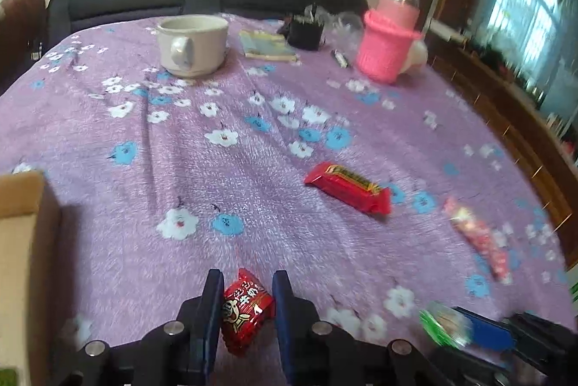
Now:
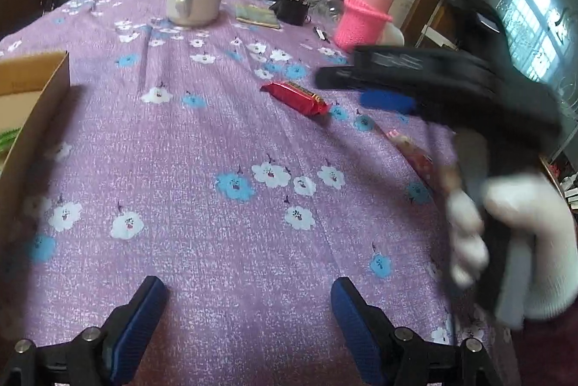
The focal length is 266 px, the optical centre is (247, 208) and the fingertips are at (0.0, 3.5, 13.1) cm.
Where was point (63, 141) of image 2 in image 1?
[77, 313]
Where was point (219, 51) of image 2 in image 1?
[240, 122]
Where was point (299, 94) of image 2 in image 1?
[354, 188]
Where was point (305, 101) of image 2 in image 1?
[362, 197]
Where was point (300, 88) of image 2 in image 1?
[354, 176]
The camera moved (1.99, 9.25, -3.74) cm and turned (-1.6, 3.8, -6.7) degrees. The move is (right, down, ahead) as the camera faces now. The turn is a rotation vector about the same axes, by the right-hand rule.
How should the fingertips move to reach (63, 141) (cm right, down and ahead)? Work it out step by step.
Same point in image 1: (77, 313)
Lens distortion: too large to triangulate
Depth ≈ 15.3 cm
Right of the camera ≈ -13.2 cm
Down from the camera ≈ -4.8 cm
From the fingertips = (right, down, depth) − fingertips = (-13.2, -4.8, 15.3) − (0.0, 3.5, 13.1) = (-13.2, -8.3, 2.2) cm
Between the fingers? no
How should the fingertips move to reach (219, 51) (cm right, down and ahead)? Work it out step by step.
Same point in image 1: (240, 122)
Lens distortion: too large to triangulate
Depth ≈ 26.1 cm
Right of the camera ≈ -3.2 cm
Down from the camera ≈ -17.6 cm
From the fingertips = (right, down, depth) − fingertips = (-3.2, -17.6, 26.1) − (0.0, 3.5, 13.1) = (-3.2, -21.1, 13.0) cm
Between the fingers? no
